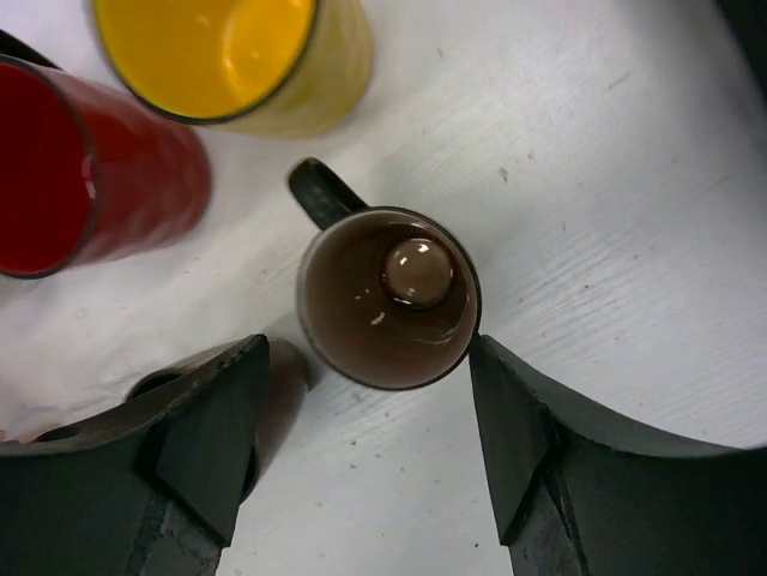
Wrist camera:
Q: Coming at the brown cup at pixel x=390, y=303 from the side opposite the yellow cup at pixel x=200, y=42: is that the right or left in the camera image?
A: Right.
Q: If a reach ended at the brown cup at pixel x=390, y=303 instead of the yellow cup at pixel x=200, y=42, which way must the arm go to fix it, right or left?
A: Left.
